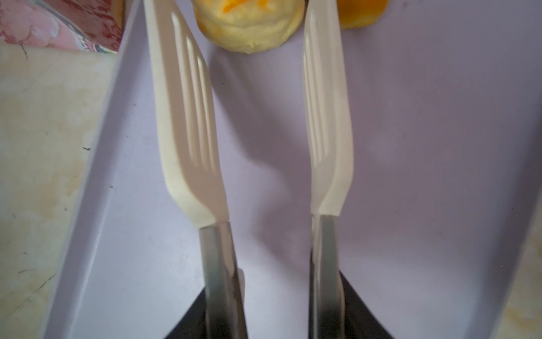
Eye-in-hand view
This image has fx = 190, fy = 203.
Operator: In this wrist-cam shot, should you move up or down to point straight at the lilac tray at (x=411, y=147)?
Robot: To point straight at the lilac tray, the robot's hand shifts in its camera picture up.
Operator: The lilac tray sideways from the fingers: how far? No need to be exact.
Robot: The side-to-side move that centers the gripper on the lilac tray is 9 cm right.
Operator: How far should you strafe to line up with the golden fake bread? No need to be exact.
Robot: The sideways correction needed to align the end effector with the golden fake bread is 1 cm left.
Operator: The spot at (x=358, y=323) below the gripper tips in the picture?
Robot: Yes.
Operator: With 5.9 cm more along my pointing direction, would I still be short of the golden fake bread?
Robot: No
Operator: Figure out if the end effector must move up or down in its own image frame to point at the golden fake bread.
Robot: In image space, the end effector points at the golden fake bread after moving up.
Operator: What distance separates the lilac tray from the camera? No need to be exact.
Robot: By my estimate, the lilac tray is 13 cm from the camera.
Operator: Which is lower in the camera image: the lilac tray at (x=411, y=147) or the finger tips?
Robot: The finger tips are lower in the camera image.
